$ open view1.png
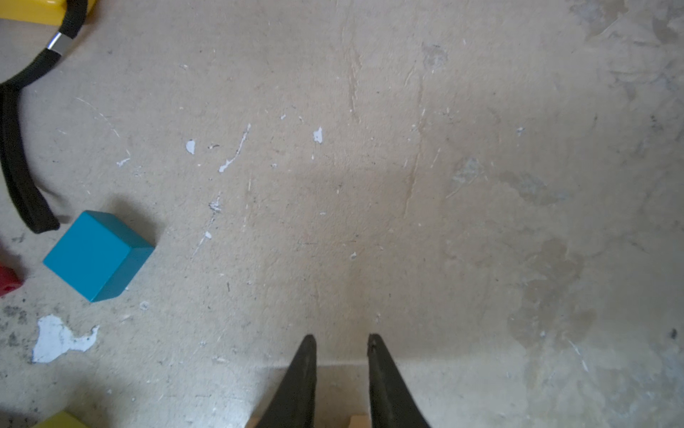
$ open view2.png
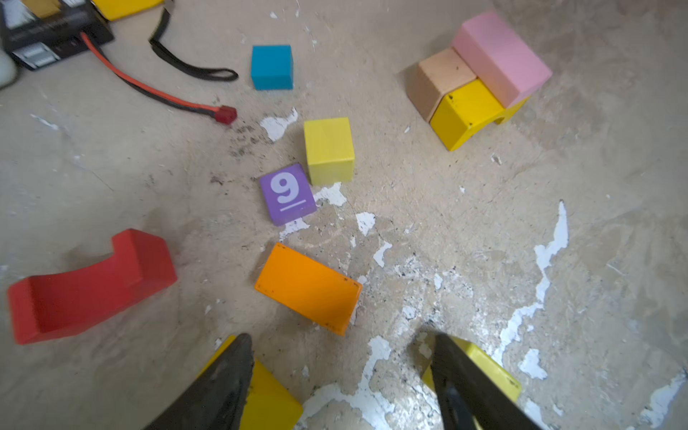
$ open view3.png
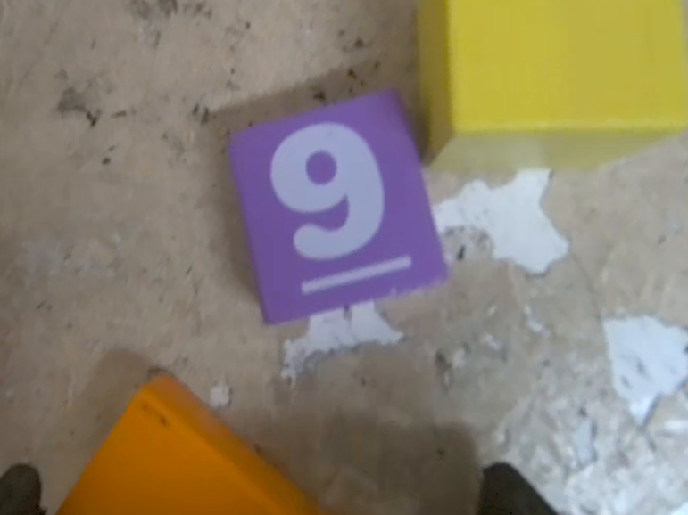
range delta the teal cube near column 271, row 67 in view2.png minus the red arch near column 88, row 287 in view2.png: 48mm
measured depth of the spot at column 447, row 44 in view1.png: 150mm
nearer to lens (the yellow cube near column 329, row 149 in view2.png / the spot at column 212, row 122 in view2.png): the yellow cube near column 329, row 149 in view2.png
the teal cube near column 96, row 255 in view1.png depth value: 111mm
